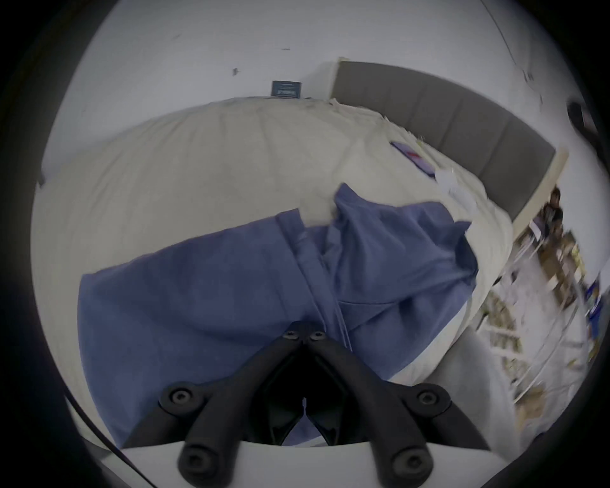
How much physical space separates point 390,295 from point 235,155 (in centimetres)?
28.7

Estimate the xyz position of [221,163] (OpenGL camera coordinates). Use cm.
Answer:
(-12.7, 12.3, -23.6)

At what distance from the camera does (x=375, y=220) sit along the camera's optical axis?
0.580ft

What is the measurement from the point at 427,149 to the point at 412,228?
460 millimetres

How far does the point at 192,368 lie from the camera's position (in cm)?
8.7

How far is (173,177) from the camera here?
204mm

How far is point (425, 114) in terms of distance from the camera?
41.2 cm

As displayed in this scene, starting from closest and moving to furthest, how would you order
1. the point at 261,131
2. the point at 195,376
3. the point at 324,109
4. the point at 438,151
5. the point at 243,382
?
1. the point at 243,382
2. the point at 195,376
3. the point at 261,131
4. the point at 438,151
5. the point at 324,109

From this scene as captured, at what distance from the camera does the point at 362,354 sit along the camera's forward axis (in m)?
0.112

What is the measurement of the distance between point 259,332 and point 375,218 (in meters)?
0.152

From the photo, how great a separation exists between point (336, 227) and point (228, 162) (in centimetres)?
19.5

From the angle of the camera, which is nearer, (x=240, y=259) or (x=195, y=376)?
(x=195, y=376)

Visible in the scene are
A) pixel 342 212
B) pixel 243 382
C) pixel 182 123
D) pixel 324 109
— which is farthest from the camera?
pixel 324 109

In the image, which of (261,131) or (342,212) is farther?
(261,131)

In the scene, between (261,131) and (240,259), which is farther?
(261,131)

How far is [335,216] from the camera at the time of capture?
0.649 feet

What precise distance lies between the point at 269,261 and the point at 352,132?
447 millimetres

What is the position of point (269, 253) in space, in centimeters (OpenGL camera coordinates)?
(-2.8, -0.7, -13.9)

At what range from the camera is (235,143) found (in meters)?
0.283

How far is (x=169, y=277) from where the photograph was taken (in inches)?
4.64

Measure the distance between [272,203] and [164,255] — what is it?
4.95 inches

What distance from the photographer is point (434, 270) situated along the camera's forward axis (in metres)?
0.154

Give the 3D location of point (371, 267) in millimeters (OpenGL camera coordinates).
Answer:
(56, -20, -146)
